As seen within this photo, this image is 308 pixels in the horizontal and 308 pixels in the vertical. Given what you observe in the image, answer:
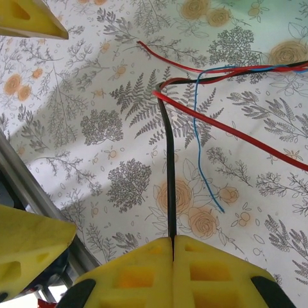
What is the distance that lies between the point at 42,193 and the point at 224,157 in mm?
247

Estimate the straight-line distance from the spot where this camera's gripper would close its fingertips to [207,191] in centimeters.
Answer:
17.0

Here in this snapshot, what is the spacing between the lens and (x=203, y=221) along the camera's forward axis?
249mm

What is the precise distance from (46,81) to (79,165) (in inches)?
6.75

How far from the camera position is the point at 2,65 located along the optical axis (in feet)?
1.568

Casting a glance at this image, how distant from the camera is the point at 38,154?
37.2 cm

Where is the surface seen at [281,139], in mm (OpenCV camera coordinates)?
(126, -14, 239)

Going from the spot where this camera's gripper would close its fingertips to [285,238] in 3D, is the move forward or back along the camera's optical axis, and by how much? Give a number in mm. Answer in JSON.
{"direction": "forward", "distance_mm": 122}

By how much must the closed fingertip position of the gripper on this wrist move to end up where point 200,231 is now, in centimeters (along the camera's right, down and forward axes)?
(4.0, 4.2, 15.4)

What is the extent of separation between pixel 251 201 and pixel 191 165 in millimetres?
72

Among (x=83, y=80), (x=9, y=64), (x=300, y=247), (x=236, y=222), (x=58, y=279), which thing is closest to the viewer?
(x=300, y=247)

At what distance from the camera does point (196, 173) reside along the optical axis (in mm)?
266

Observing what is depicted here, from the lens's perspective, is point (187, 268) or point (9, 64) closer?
point (187, 268)

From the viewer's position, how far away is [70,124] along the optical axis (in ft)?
1.188

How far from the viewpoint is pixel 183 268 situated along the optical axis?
68mm

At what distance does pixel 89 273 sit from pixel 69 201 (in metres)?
0.273

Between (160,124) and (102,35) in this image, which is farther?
(102,35)

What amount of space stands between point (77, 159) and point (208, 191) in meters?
0.181

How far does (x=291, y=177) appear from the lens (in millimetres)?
226

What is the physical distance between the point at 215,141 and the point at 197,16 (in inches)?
6.96

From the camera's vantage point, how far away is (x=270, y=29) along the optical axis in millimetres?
276

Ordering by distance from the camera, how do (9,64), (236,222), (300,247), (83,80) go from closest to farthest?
(300,247) → (236,222) → (83,80) → (9,64)

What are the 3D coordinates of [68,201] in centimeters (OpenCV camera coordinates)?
(-10.9, 6.1, 32.5)

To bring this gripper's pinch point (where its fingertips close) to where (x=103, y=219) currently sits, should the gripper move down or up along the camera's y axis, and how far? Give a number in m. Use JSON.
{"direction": "down", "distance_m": 0.041}

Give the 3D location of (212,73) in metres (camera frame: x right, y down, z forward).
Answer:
(0.069, -0.094, 0.291)

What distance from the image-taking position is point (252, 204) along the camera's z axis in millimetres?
234

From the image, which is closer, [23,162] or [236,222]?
[236,222]
